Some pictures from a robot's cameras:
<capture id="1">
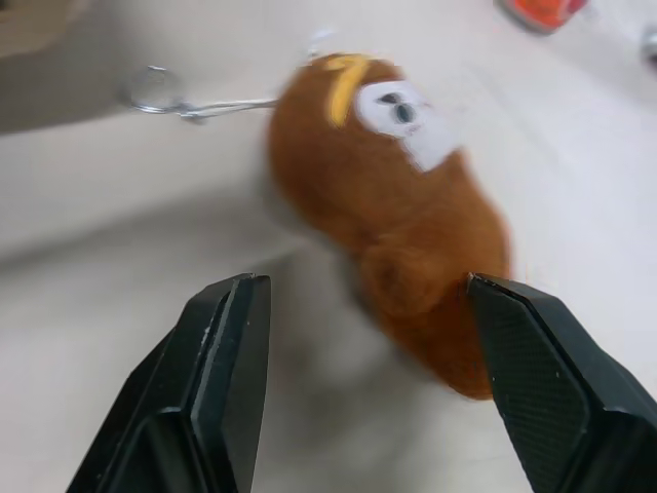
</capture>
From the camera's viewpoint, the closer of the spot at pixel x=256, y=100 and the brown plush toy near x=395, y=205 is the brown plush toy near x=395, y=205.
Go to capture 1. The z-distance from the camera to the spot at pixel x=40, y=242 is 10 cm.
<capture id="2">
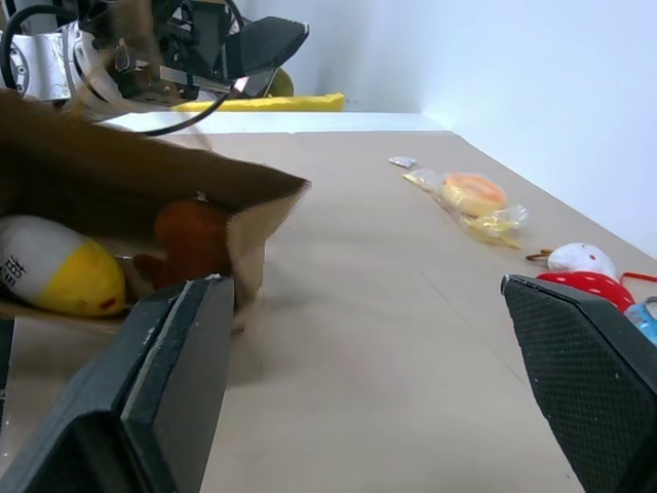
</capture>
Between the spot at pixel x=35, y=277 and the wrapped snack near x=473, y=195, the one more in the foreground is the spot at pixel x=35, y=277.
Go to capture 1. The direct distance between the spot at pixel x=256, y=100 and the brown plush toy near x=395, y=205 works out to 7 cm.
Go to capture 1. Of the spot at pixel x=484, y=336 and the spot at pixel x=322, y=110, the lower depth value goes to the spot at pixel x=484, y=336.
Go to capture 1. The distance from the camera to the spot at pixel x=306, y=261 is 12 cm.
